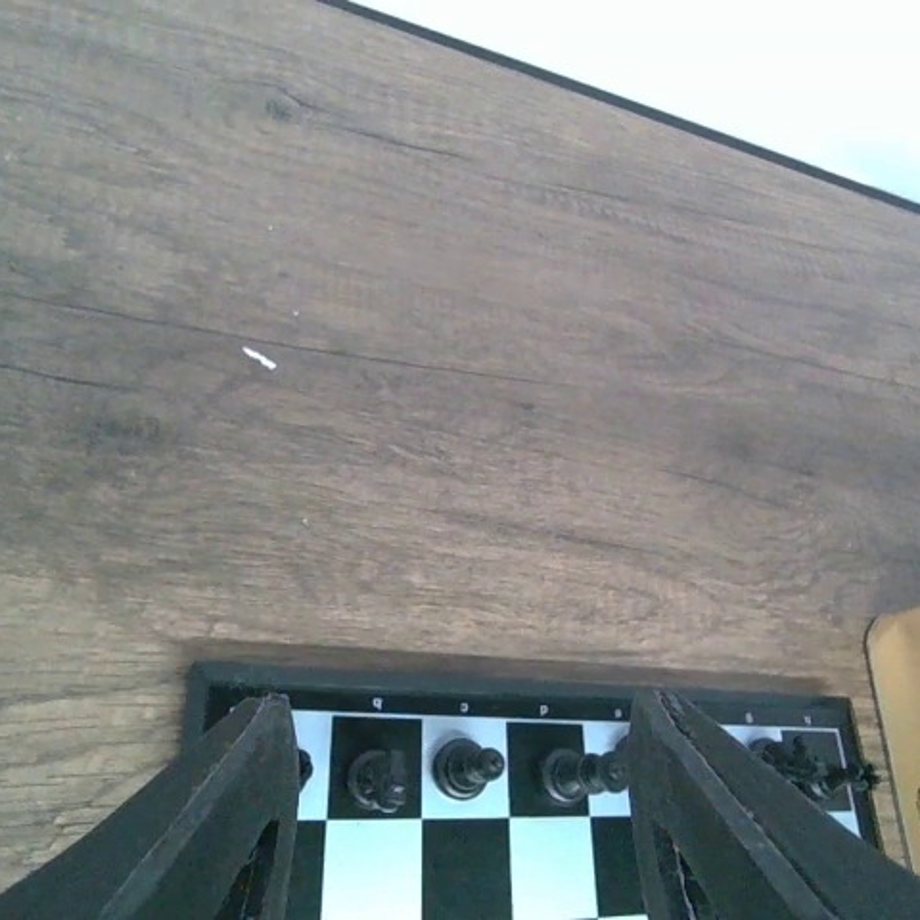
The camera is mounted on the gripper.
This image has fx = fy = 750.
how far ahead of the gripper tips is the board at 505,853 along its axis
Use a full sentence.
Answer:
Counting only the direction the gripper points, the board at 505,853 is ahead of the jaw tips by 10.1 centimeters.
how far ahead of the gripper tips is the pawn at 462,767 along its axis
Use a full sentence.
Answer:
Counting only the direction the gripper points, the pawn at 462,767 is ahead of the jaw tips by 11.1 centimeters.
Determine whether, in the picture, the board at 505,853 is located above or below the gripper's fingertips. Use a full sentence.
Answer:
The board at 505,853 appears below the gripper's fingertips in the picture.
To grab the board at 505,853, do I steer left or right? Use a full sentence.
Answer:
Aligning the TCP with the board at 505,853 requires a shift to the right.
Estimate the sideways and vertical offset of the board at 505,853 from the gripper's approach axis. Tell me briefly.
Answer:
Move the gripper 1.4 centimeters right and 15.2 centimeters down.
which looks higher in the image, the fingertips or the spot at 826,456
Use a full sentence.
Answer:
In the image, the spot at 826,456 appears higher than the fingertips.
